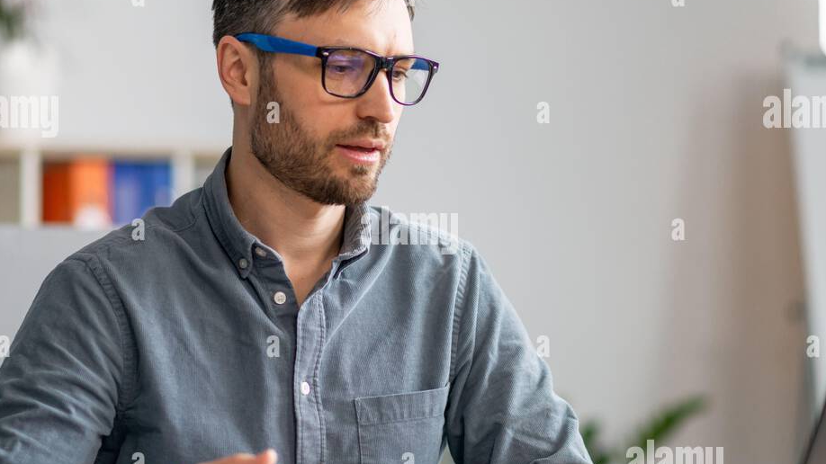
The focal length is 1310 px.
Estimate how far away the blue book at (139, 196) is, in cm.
340.8
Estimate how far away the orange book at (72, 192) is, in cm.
334.4
